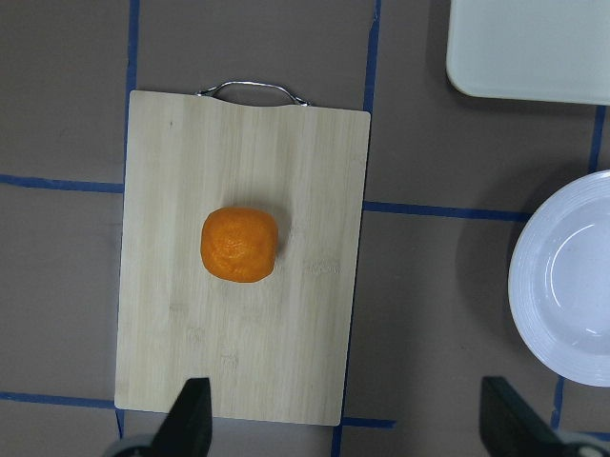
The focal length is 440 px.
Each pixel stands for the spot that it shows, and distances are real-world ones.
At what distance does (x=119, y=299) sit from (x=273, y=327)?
0.165 meters

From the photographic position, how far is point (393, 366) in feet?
1.577

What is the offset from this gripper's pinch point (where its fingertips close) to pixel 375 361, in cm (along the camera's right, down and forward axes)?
(6.0, 8.7, 32.0)

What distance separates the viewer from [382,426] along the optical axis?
487 millimetres

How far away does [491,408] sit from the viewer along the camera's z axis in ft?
0.453

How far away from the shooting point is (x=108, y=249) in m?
0.468

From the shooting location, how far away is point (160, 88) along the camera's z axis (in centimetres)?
45.1

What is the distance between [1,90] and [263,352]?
0.385 metres

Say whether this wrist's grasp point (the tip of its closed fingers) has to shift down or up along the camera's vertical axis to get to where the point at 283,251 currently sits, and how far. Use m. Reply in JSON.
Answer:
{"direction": "up", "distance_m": 0.033}

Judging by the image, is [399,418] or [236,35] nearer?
[236,35]

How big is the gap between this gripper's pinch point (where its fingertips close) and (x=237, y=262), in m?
0.248

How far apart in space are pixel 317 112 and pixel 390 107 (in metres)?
0.075

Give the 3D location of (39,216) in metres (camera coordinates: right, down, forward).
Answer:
(-0.285, -0.012, 0.464)

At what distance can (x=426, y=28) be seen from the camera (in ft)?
1.460

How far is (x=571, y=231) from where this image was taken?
44.9 cm

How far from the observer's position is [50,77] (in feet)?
1.477

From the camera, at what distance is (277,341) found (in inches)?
18.57

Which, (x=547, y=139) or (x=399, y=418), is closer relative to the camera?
(x=547, y=139)

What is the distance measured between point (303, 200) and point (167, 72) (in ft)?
0.624

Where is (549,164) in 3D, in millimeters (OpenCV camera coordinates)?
(250, -66, 459)

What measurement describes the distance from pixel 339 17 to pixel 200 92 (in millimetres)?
160

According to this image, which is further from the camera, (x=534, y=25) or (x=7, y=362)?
(x=7, y=362)

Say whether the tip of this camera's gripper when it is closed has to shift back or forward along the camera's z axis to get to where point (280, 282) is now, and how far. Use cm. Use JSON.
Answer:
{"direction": "forward", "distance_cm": 30.6}

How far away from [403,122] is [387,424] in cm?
32.8

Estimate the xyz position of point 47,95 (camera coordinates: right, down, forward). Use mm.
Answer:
(-269, -136, 452)
